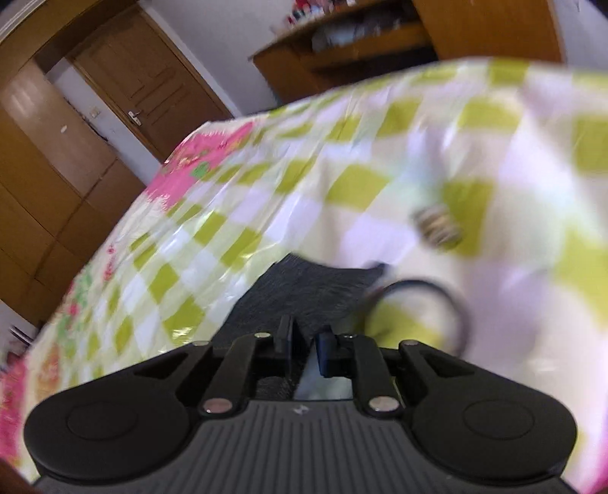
Input: Give me the direct distance from the surface at (212, 32) to the surface at (474, 301). I need it in millimetres.
Output: Approximately 2593mm.
Input: Where along the depth axis is the surface at (153, 281), counting from the camera in millimetres?
Output: Approximately 399mm.
Input: Which is the closer of the two, the surface at (474, 301) or the surface at (170, 261)?
Output: The surface at (474, 301).
Input: Compute the norm of the vector from the surface at (170, 261) to the surface at (372, 387). I need it in millimetres.
Output: Approximately 405mm.
